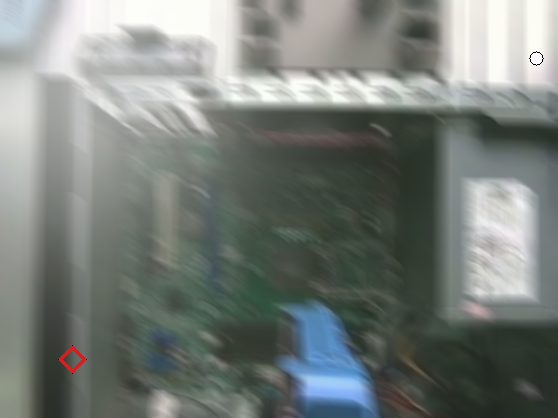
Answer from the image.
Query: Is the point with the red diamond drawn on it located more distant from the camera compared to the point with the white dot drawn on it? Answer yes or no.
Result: No.
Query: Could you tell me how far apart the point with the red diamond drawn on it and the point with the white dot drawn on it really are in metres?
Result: Roughly 0.50 metres.
